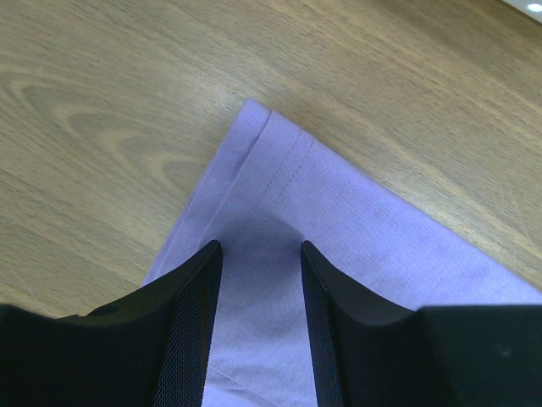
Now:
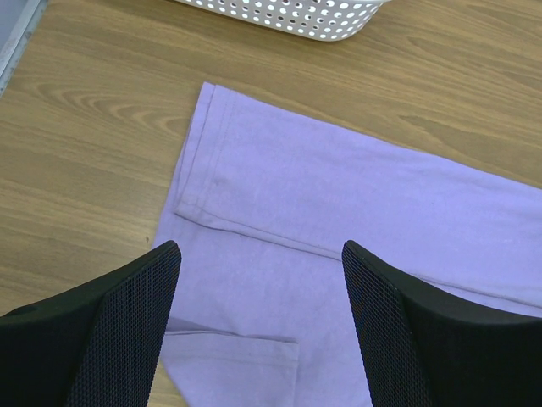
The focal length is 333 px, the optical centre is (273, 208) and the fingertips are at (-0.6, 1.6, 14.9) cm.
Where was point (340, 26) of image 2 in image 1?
out of view
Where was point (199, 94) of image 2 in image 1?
[236, 118]
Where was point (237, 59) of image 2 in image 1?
[347, 42]
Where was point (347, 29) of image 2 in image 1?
out of view
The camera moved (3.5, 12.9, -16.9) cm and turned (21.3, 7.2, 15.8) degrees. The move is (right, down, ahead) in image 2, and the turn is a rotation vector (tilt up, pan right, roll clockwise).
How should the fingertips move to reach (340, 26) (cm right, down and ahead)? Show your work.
Same point in image 1: out of view, so can't triangulate
Depth by eye ~ 30.4 cm
Right of the camera ~ 6.2 cm
Down from the camera ~ -16.8 cm
From the fingertips = (right, down, depth) - fingertips = (6.2, -16.8, 30.4) - (-0.6, 1.6, 14.9) = (6.8, -18.4, 15.5) cm
Would the fingertips close on that exact spot? no
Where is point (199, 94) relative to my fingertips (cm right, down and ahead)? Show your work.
Same point in image 1: (236, 118)
Lens distortion: small
Corrected for the turn = (236, 118) rotated by (-21.3, -7.2, -15.8) degrees = (188, 261)
Shift in y = 261 - 94 = 167 px
Pixels from centre = 261 - 208 = 53 px
Depth = (focal length * move down - pixels from centre * move ahead) / shift = (333 * 12.9 - 53 * (-16.9)) / 167 = (4295.7 - (-895.7)) / 167 = 5191.4 / 167 = 31.1 cm
Right of the camera = (x - centre x) * depth / focal length = (199 - 273) * 31.1 / 333 = -6.9 cm
Down from the camera = (y - centre y) * depth / focal length = (94 - 208) * 31.1 / 333 = -10.6 cm
From the fingertips = (right, down, depth) - fingertips = (-6.9, -10.6, 31.1) - (-0.6, 1.6, 14.9) = (-6.3, -12.2, 16.2) cm
Would the fingertips close on that exact spot? no
